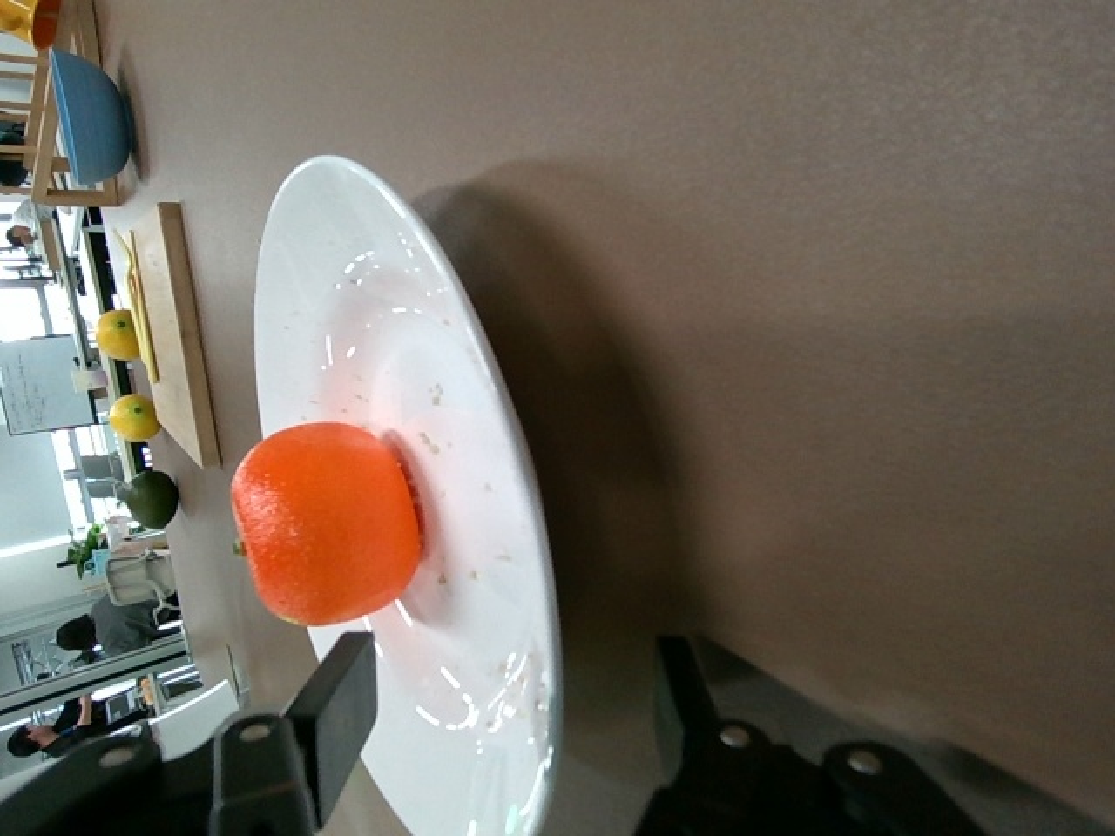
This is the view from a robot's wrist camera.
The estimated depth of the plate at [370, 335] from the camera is 9.9 in.
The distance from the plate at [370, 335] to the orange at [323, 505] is 2.6 in.
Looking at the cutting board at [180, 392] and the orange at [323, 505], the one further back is the cutting board.
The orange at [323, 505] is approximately 2.3 in in width.
